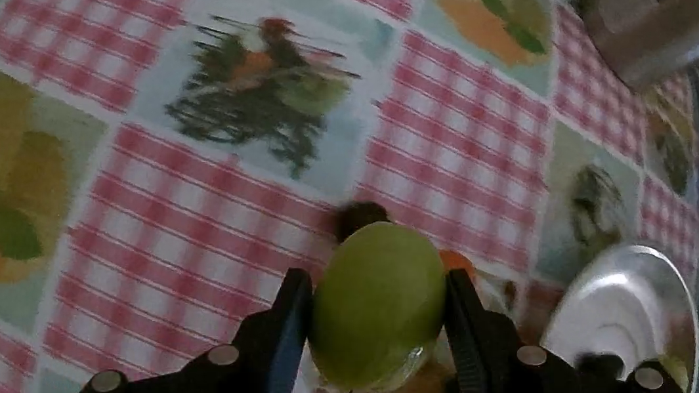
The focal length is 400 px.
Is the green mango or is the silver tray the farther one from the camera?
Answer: the silver tray
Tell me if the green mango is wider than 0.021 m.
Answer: yes
